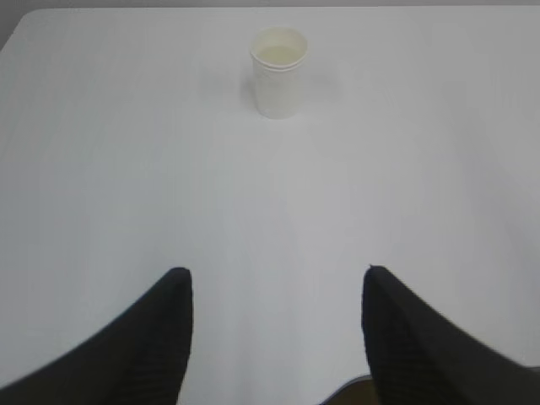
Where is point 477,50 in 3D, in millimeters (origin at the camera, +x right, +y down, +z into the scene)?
(298, -199, 602)

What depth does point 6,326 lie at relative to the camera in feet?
1.160

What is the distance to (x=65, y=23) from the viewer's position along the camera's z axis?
2.095 ft

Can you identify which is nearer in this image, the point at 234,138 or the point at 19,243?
the point at 19,243

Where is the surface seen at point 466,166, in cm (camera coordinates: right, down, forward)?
(21.9, -2.5, 46.7)

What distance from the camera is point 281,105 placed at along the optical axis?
0.501 m

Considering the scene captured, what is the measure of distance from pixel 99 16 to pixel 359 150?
464mm

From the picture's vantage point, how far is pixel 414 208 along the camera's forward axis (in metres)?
0.431

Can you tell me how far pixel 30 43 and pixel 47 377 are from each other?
66.4cm

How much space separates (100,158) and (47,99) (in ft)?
0.440

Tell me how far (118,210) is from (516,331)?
384 mm

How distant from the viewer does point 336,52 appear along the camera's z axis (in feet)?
1.963

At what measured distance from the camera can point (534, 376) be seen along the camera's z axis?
68mm

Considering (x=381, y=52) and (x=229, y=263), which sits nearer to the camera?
(x=229, y=263)

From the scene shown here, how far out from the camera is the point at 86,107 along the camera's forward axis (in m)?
0.523

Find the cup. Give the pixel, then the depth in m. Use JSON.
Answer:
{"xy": [278, 71], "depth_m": 0.452}

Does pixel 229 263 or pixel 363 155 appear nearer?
pixel 229 263

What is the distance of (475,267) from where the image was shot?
38.9 cm
